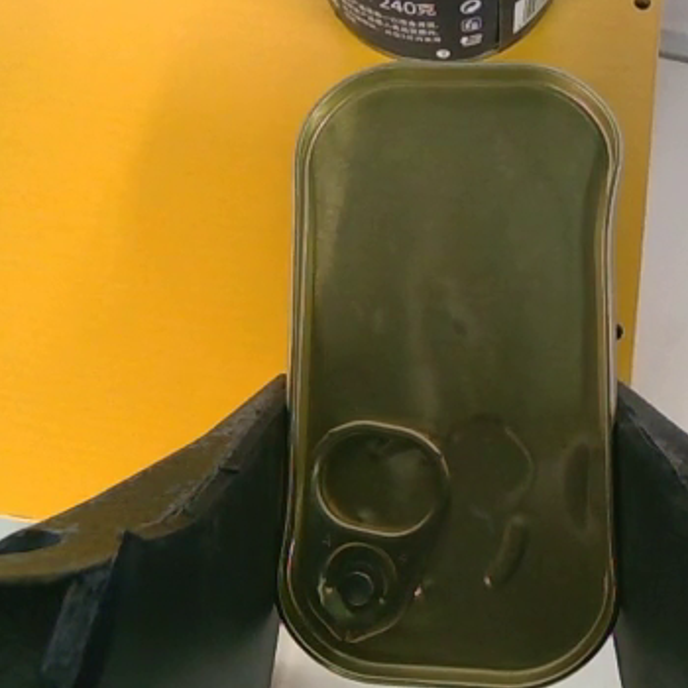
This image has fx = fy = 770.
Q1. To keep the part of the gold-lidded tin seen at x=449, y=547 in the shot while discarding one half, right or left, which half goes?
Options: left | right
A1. left

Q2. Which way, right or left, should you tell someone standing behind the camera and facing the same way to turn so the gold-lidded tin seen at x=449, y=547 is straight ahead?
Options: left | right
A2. right

